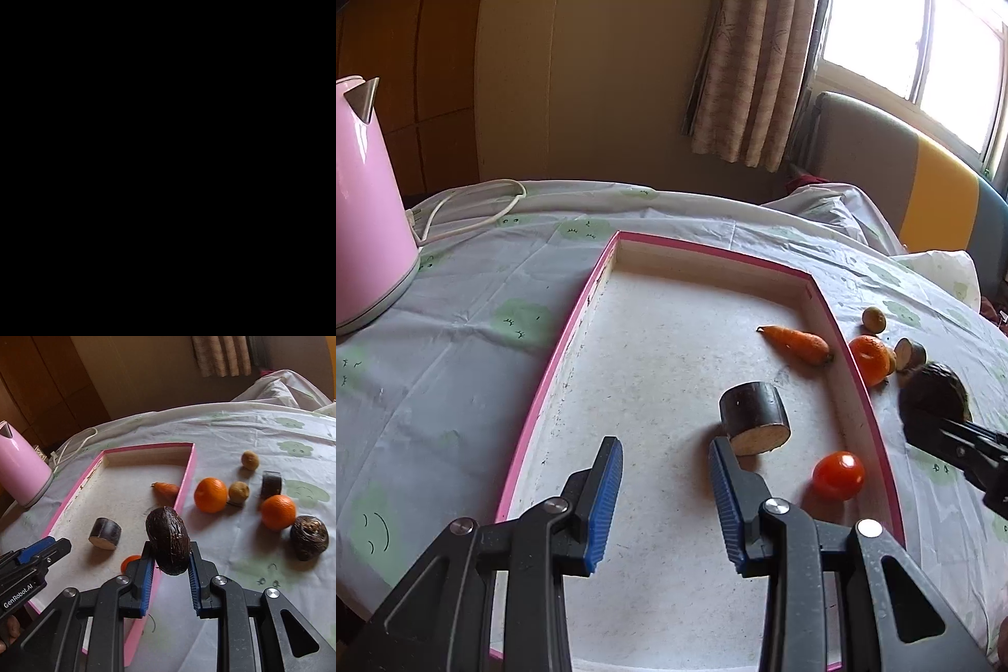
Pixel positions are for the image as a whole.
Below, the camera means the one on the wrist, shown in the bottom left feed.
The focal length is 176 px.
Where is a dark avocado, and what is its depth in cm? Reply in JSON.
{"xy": [168, 540], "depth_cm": 9.6}
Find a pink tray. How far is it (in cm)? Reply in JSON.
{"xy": [188, 472], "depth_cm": 22.4}
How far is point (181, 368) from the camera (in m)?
0.976
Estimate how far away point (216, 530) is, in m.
0.187
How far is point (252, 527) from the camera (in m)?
0.175
